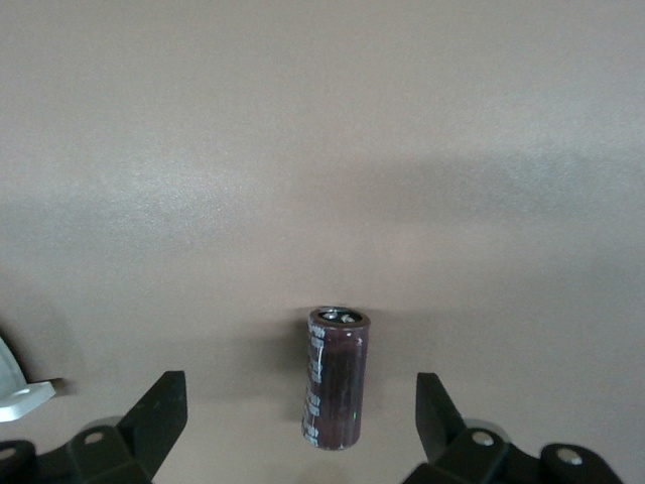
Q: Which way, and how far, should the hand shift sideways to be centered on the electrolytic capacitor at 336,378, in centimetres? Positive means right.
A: +1.5
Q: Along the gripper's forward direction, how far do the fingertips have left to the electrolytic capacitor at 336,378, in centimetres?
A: 1.3
